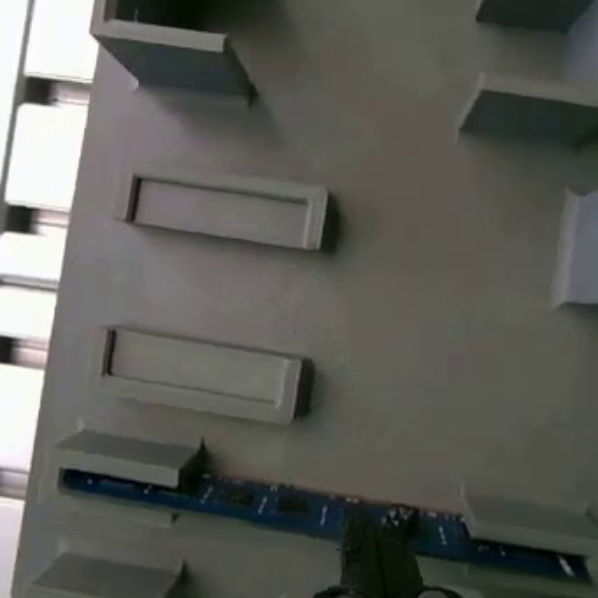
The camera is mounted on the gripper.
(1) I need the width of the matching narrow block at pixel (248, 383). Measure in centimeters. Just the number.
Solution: 1.9
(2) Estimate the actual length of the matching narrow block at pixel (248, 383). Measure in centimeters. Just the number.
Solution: 5.6
